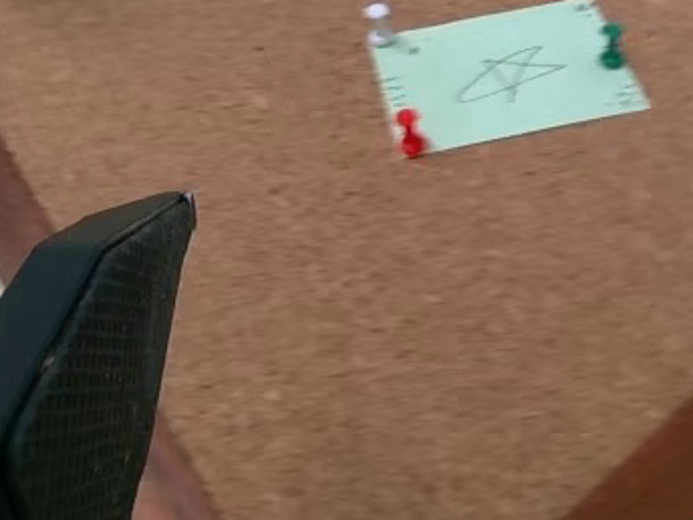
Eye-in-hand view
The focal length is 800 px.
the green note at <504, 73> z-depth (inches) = 9.8
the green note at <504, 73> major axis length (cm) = 7.6
